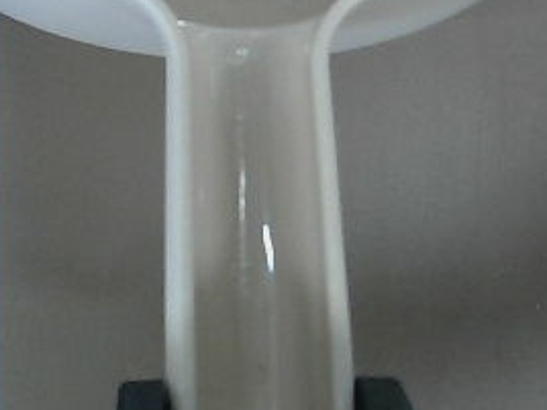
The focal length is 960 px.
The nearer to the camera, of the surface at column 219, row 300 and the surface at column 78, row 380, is the surface at column 219, row 300.
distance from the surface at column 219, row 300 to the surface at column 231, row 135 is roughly 3.0 cm
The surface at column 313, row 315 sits 15.9 cm from the camera.
